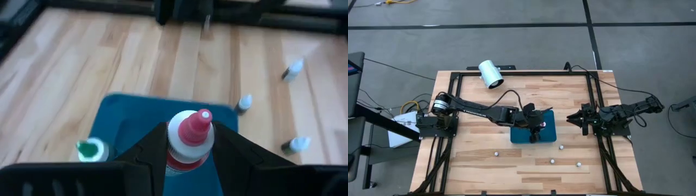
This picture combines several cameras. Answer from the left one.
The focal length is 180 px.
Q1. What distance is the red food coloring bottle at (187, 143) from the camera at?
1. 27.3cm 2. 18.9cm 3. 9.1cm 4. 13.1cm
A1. 3. 9.1cm

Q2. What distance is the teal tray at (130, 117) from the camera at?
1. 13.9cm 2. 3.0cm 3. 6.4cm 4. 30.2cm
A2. 4. 30.2cm

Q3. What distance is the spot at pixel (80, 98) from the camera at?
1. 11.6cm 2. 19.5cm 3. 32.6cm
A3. 3. 32.6cm

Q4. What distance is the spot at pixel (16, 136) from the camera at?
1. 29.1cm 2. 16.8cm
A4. 1. 29.1cm

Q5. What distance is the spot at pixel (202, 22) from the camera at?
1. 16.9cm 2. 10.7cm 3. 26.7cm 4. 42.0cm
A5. 4. 42.0cm

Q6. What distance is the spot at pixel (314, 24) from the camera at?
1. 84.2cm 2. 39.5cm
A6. 2. 39.5cm

